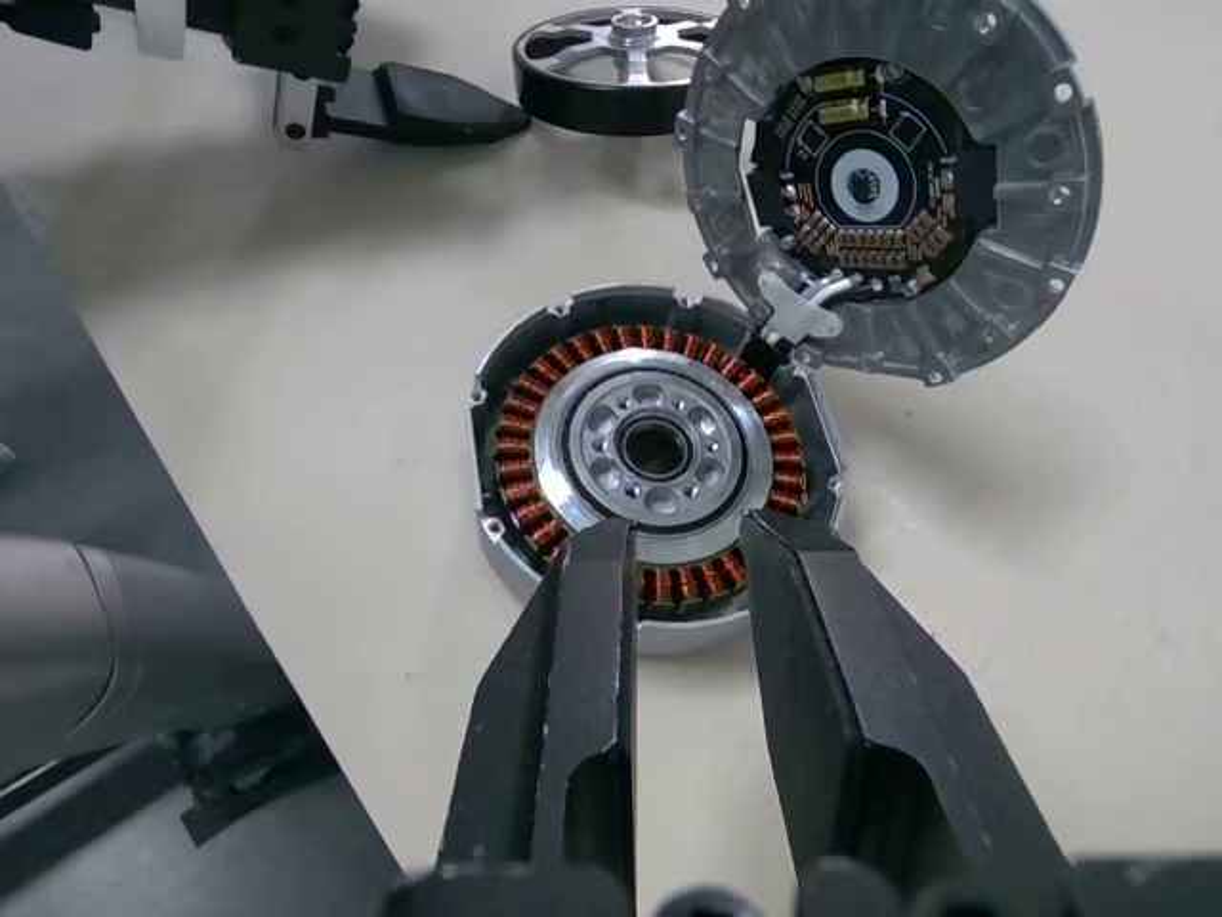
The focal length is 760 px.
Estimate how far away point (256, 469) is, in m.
0.191
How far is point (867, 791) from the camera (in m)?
0.063
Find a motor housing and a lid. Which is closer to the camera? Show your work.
Motor housing: at (653, 449), depth ≈ 18.5 cm
Lid: at (896, 180), depth ≈ 15.2 cm
Compare the depths: 15.2 < 18.5
Closer to the camera: lid
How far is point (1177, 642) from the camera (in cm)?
19.3
